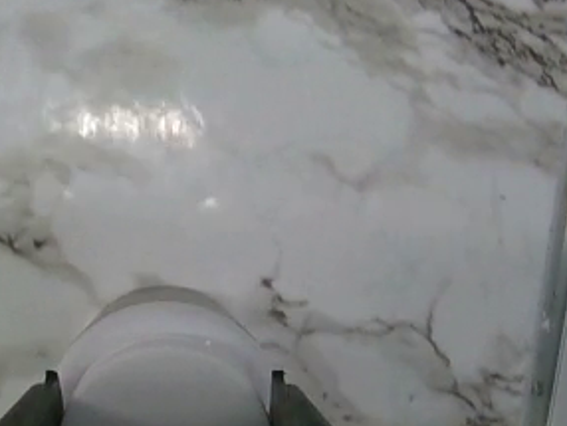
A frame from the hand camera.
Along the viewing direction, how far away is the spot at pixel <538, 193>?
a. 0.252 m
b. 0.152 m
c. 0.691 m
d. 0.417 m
a
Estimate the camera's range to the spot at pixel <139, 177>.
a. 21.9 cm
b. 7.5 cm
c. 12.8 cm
a
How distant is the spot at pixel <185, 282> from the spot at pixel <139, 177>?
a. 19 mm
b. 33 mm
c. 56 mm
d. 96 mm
b
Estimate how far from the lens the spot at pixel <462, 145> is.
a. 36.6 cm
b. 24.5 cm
b
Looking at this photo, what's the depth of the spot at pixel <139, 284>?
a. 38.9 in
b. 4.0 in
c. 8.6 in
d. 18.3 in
c
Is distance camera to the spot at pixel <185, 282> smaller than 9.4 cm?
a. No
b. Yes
a
